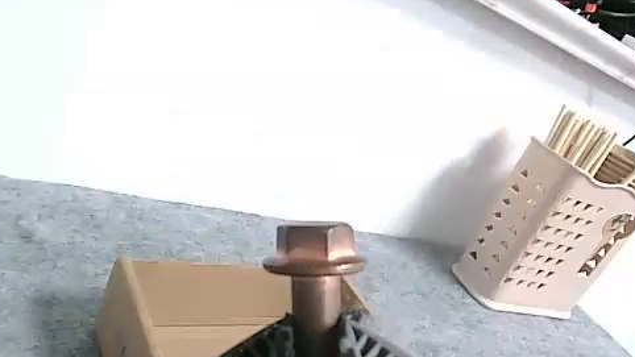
Width of the beige perforated holder greater than 2.7 inches? Write 1 for yes and 0 for no.
1

How far off is the bare copper bolt near (315, 253) from the box near (171, 314) in inches?
10.1 inches

Next: the box near (171, 314) or the bare copper bolt, which is closer to the camera?
the bare copper bolt

